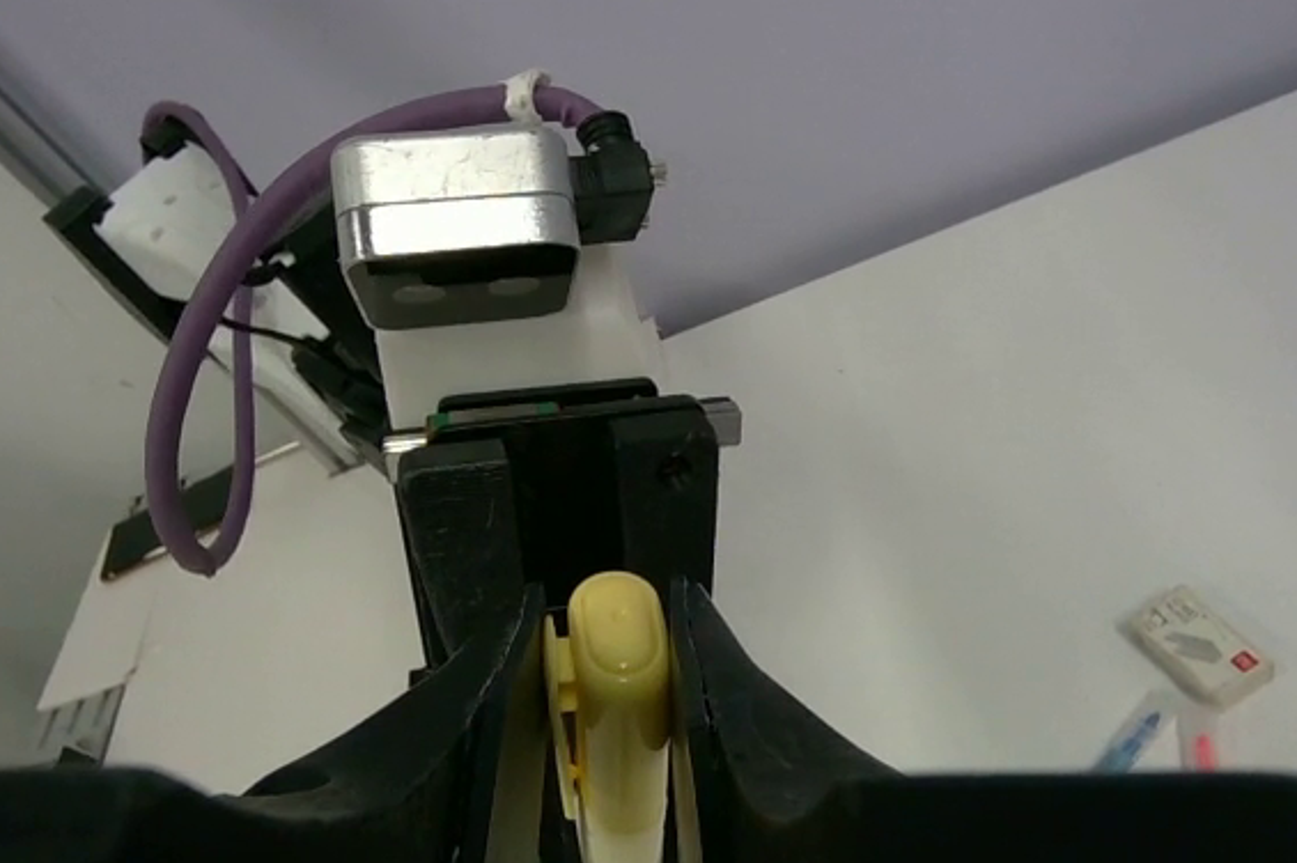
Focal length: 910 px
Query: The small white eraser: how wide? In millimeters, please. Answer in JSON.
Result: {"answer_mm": 35}
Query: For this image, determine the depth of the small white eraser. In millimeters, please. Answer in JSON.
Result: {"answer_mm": 399}
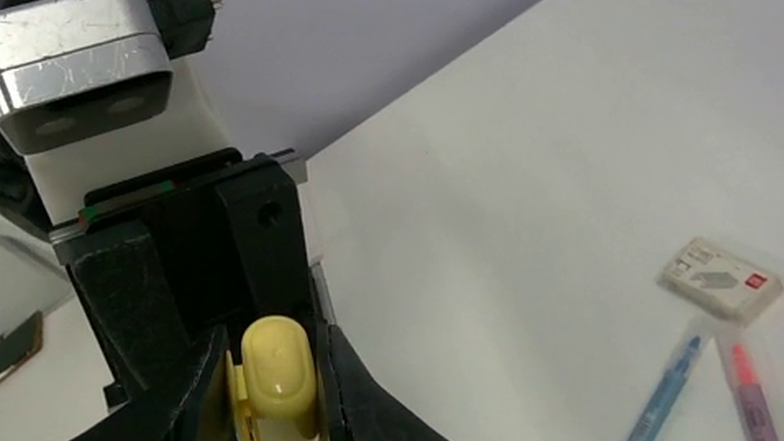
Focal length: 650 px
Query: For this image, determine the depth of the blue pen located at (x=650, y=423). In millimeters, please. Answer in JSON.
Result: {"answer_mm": 354}
